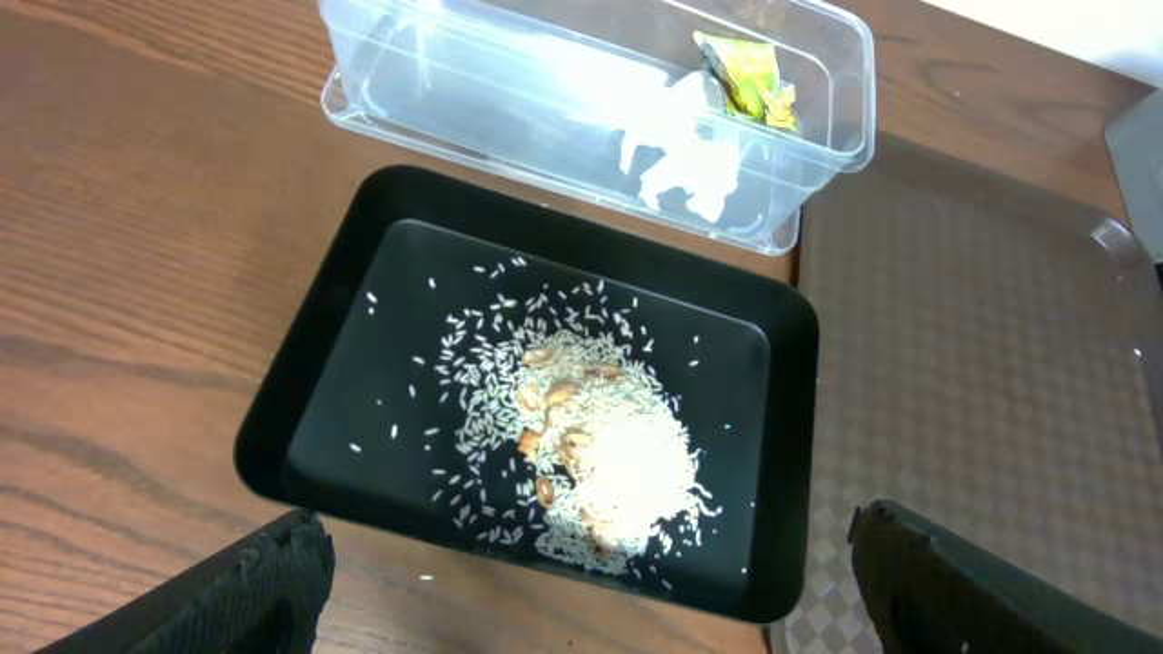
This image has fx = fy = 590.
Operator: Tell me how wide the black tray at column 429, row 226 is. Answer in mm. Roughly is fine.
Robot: 188
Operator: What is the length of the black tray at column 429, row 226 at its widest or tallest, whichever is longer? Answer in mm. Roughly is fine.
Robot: 275
